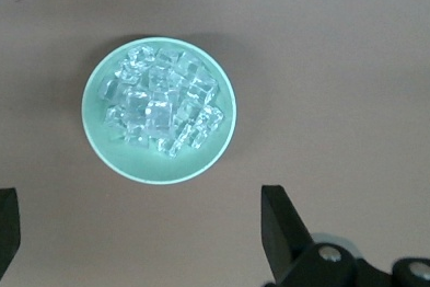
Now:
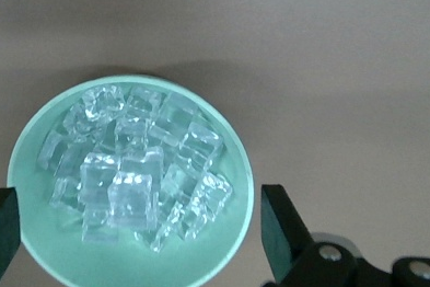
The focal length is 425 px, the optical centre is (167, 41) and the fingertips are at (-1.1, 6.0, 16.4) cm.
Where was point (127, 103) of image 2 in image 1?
[157, 57]
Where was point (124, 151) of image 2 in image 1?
[154, 89]
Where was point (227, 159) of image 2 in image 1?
[220, 96]
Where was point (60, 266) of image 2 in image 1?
[112, 161]
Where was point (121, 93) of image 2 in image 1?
[153, 51]
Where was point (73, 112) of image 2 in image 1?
[122, 63]
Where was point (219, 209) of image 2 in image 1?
[214, 128]
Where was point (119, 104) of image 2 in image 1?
[152, 58]
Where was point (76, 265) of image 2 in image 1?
[121, 161]
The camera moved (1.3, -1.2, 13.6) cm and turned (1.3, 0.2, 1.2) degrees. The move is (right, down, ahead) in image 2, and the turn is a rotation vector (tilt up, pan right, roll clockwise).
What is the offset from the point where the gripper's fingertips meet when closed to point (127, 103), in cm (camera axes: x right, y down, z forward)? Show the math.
Match in image 1: (157, 57)
Lens distortion: small
Without the rotation = (157, 57) rotated by (-1.3, -0.2, -1.2) degrees = (156, 67)
Shift in y = 67 - 103 = -36 px
Pixels from centre = 67 - 41 = 26 px
Depth = (focal length * move down - pixels from centre * move ahead) / shift = (425 * (-1.2) - 26 * 13.6) / (-36) = (-510 - 353.6) / (-36) = -863.6 / (-36) = 24.0 cm
Right of the camera = (x - centre x) * depth / focal length = (127 - 167) * 24.0 / 425 = -2.3 cm
Down from the camera = (y - centre y) * depth / focal length = (103 - 41) * 24.0 / 425 = 3.5 cm
Offset = (right, down, depth) - fingertips = (-2.3, 3.5, 24.0) - (-1.1, 6.0, 16.4) = (-1.2, -2.5, 7.6) cm
Is that point where the fingertips would close? no
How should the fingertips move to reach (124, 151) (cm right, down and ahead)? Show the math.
Match in image 1: (154, 89)
Lens distortion: small
Without the rotation = (154, 89) rotated by (-1.3, -0.2, -1.2) degrees = (154, 99)
Shift in y = 99 - 151 = -52 px
Pixels from centre = 99 - 41 = 58 px
Depth = (focal length * move down - pixels from centre * move ahead) / shift = (425 * (-1.2) - 58 * 13.6) / (-52) = (-510 - 788.8) / (-52) = -1298.8 / (-52) = 25.0 cm
Right of the camera = (x - centre x) * depth / focal length = (124 - 167) * 25.0 / 425 = -2.5 cm
Down from the camera = (y - centre y) * depth / focal length = (151 - 41) * 25.0 / 425 = 6.5 cm
Offset = (right, down, depth) - fingertips = (-2.5, 6.5, 25.0) - (-1.1, 6.0, 16.4) = (-1.4, 0.5, 8.6) cm
Is that point where the fingertips would close? no
